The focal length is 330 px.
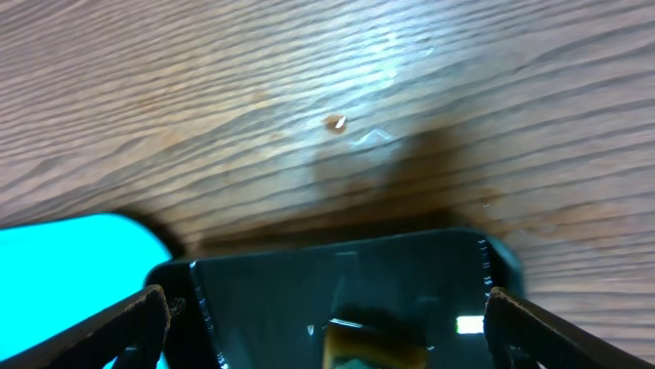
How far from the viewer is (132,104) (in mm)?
202

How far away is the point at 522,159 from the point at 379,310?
110 mm

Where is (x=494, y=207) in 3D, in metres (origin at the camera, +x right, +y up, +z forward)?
(0.086, -0.012, 0.167)

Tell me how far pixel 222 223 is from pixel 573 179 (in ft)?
0.624

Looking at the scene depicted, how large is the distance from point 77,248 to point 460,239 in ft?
0.844

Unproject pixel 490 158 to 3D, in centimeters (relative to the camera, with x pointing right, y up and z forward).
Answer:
(8.1, 1.2, 16.2)

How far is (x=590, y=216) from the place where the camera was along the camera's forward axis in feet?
0.517

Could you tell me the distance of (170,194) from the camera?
211mm

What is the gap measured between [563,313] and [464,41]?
0.481 ft

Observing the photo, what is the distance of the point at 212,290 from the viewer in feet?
0.693

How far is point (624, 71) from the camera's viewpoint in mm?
142

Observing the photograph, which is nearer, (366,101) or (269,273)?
(366,101)

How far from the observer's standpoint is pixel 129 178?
216mm

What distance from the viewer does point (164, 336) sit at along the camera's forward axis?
95 mm

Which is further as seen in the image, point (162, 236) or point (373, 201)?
point (162, 236)

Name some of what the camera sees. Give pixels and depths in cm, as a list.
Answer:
- sponge (374, 343): 18.5 cm
- turquoise tray (71, 255): 24.0 cm
- black tray (265, 297): 20.5 cm

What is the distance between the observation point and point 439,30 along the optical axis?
0.155m

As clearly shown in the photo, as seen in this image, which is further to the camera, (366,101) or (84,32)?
(84,32)
